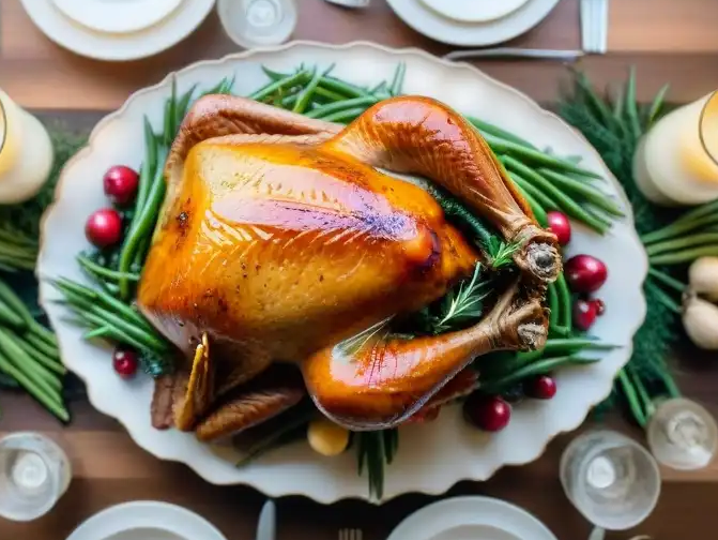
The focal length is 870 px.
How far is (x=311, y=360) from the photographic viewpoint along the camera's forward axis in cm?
121

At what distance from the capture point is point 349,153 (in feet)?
3.99

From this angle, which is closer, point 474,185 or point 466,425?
point 474,185

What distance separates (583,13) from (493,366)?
66 centimetres

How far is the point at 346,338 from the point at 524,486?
54cm

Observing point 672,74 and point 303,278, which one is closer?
point 303,278

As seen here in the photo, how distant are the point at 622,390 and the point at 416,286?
55 cm

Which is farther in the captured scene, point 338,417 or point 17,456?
point 17,456

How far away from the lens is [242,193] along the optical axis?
3.80ft

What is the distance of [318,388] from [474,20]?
71cm

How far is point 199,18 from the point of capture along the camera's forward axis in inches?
57.9

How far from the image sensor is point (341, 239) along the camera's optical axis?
1126mm

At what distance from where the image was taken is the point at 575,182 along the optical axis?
55.9 inches

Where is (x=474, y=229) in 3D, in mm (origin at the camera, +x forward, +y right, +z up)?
(1226, 162, 56)

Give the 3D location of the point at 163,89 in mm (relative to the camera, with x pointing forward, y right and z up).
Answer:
(1412, -318, 292)

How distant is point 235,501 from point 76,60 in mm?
822

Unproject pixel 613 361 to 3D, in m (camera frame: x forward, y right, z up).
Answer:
(1.42, 0.41, -0.15)

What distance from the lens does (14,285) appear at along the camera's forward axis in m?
1.49

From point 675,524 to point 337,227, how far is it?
0.89 meters

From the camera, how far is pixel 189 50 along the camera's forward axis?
5.01ft

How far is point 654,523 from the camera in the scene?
1.55 metres
